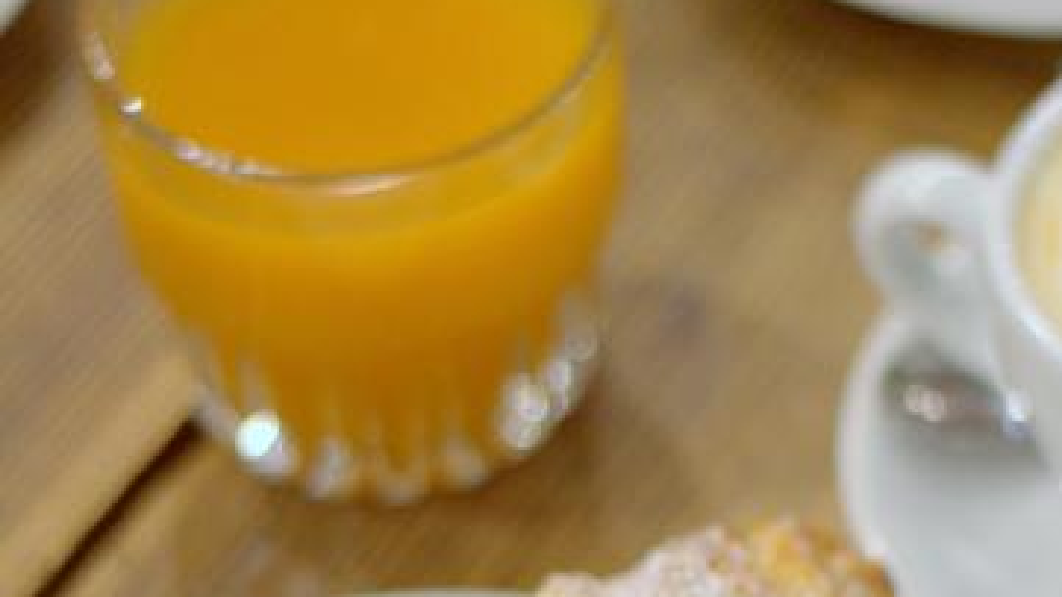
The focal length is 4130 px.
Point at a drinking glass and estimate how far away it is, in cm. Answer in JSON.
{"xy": [366, 239], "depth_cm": 60.7}
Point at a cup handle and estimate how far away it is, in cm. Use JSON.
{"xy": [931, 248], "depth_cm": 63.9}
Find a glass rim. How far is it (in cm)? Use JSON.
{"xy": [369, 174], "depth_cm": 59.7}
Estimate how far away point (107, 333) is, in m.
0.67
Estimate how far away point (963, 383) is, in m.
0.63
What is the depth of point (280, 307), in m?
0.62
